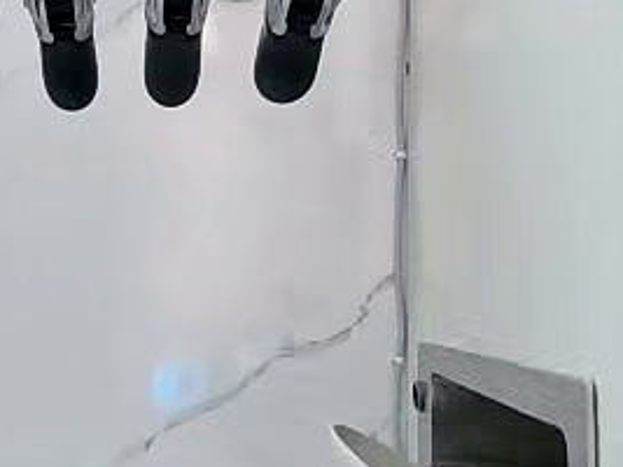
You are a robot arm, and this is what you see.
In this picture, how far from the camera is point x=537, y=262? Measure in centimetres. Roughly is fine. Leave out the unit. 47
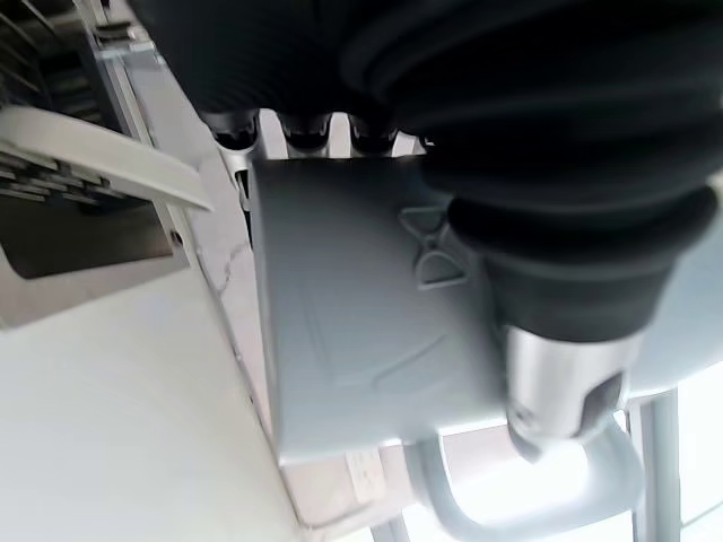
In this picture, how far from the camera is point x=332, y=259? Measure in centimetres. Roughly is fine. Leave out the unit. 8
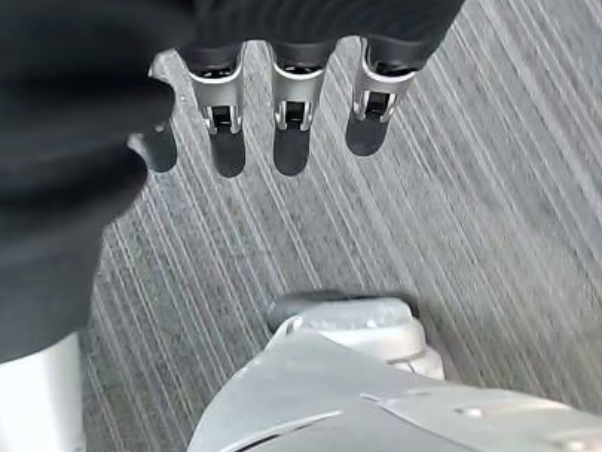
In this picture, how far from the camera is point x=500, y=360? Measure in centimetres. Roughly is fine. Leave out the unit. 59
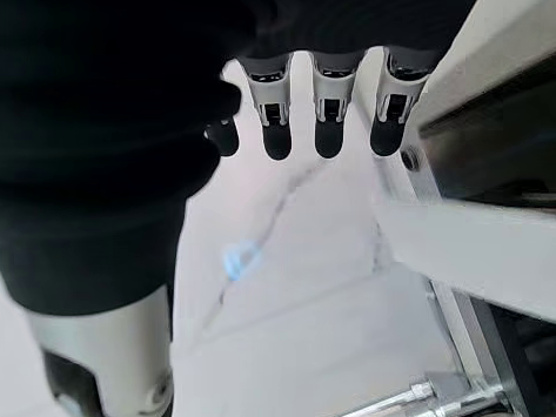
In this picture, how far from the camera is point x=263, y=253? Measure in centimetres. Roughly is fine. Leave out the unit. 54
